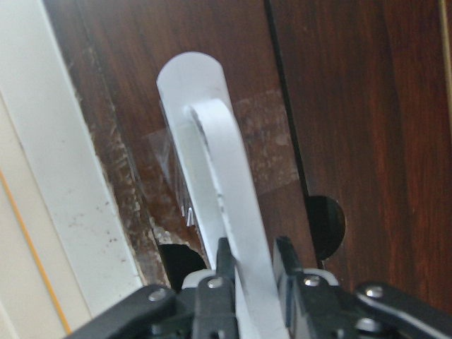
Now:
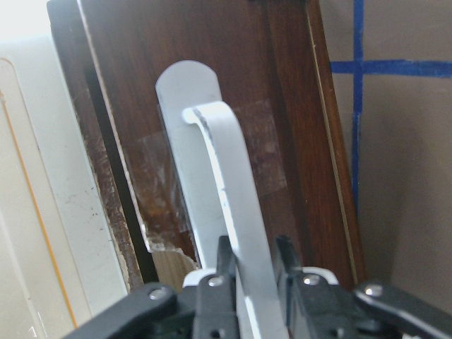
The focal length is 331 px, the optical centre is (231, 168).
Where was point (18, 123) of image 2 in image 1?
out of view
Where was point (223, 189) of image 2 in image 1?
moved
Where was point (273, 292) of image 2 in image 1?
moved
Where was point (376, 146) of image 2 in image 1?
out of view
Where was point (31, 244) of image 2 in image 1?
[24, 287]
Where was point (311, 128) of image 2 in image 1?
[428, 101]
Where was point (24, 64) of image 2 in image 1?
out of view
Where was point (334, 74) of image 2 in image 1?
out of view
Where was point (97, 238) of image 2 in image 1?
[118, 273]
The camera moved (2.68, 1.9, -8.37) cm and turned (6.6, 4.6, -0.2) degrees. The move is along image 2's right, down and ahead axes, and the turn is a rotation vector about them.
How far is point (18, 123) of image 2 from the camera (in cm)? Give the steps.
Same point in image 1: out of view, so can't triangulate
Estimated depth: about 20.9 cm
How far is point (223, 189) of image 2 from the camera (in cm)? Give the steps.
Same point in image 1: it moved, so can't triangulate
Estimated depth: about 12.1 cm
